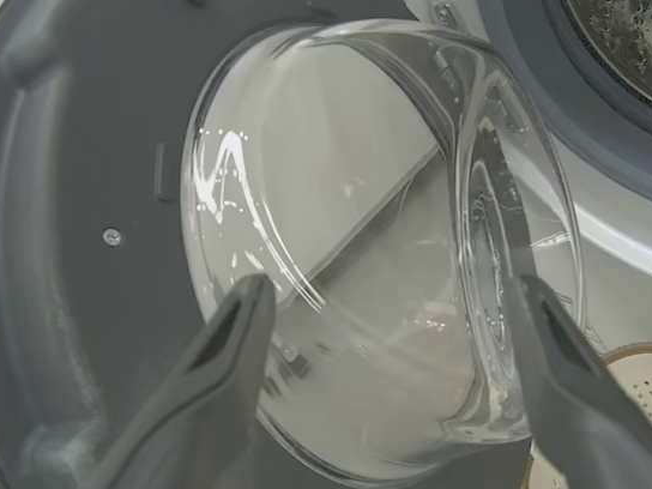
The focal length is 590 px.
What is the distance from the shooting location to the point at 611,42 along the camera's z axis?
508mm

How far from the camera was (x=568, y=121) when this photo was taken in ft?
1.568

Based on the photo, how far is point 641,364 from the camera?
56.5 cm

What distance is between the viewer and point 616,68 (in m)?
0.504

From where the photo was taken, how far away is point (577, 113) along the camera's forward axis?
47.8 centimetres

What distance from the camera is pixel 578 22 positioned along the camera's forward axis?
49.2 cm

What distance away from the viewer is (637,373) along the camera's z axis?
1.869ft

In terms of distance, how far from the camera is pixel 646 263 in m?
0.509
